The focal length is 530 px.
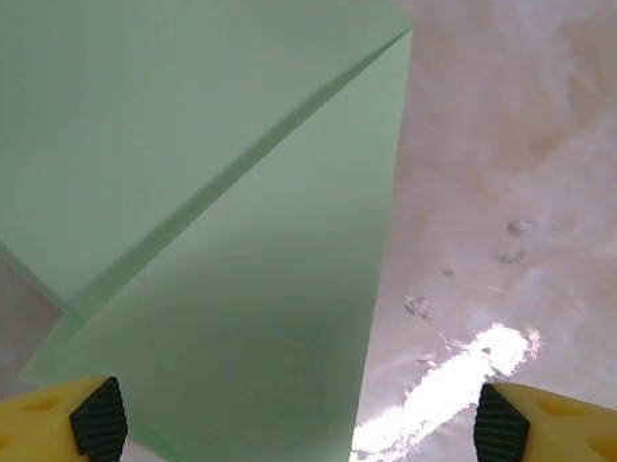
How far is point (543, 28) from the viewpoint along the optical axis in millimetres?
191

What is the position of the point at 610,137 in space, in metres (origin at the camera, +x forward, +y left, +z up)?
(0.193, -0.110, 0.034)

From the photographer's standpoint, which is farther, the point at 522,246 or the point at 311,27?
the point at 522,246

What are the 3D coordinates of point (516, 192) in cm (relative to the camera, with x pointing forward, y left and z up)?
(18.5, -7.2, 1.3)

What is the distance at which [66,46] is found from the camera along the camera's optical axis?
0.348 ft

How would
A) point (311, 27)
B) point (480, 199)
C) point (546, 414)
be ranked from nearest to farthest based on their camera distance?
point (546, 414)
point (311, 27)
point (480, 199)

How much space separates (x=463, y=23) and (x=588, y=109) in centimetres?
5.6

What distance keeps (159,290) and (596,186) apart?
0.158m

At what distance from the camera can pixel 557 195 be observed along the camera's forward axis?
187mm

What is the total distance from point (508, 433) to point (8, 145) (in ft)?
0.356

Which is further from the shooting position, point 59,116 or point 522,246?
point 522,246

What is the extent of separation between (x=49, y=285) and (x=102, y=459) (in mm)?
44

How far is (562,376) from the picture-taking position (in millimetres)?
183

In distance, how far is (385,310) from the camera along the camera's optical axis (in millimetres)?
174

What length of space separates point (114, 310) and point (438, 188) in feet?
0.370

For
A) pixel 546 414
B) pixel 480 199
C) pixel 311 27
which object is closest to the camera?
pixel 546 414

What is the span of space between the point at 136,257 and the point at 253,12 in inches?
2.22

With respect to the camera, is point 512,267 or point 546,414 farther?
point 512,267

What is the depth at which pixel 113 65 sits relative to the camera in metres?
0.107

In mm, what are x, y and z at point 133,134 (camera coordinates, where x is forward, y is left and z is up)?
(109, 37, 20)

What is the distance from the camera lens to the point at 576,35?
0.193m

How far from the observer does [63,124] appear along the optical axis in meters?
0.108

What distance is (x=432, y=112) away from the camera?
181mm
